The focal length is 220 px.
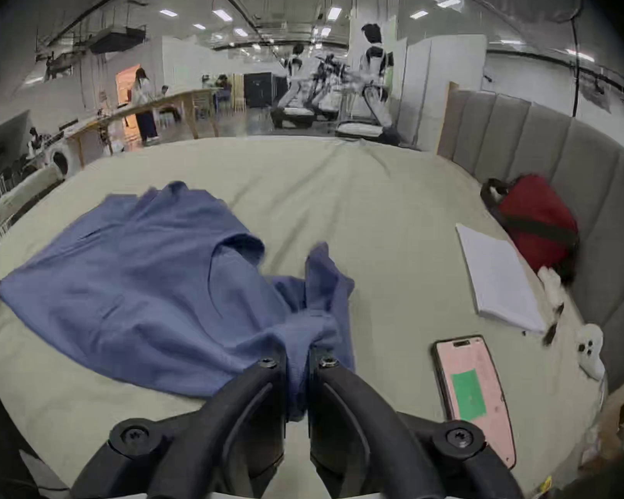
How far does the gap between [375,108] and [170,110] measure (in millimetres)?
5710

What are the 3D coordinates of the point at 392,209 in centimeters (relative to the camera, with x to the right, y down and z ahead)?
(15.4, -7.7, 39.7)

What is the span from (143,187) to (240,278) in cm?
47.5

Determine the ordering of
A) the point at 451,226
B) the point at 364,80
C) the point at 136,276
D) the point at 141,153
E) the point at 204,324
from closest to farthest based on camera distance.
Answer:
the point at 204,324 → the point at 136,276 → the point at 451,226 → the point at 141,153 → the point at 364,80

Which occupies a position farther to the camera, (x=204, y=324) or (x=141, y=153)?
(x=141, y=153)

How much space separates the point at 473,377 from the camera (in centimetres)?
15.3

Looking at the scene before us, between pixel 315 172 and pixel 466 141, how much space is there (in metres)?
0.636

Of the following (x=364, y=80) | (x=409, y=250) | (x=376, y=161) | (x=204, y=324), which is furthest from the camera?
(x=364, y=80)

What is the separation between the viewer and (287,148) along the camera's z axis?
68.3 cm

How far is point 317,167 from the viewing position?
21.68 inches

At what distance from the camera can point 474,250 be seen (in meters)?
0.314

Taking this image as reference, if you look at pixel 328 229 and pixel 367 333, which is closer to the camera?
pixel 367 333

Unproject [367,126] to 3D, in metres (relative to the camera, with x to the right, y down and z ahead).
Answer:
(0.598, -1.298, 2.047)

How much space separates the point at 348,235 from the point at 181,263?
0.763ft

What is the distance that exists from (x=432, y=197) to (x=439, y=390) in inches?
17.02

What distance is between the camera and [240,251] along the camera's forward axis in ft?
0.897

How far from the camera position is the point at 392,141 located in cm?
205.7

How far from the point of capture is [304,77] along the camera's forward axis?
2727 mm

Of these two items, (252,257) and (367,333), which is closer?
(367,333)

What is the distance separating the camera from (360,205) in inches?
15.68

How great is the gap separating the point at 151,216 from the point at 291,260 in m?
0.263

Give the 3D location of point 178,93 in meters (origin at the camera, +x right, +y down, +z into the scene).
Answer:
(-1.008, -1.234, 1.203)

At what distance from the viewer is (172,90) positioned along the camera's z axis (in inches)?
52.59
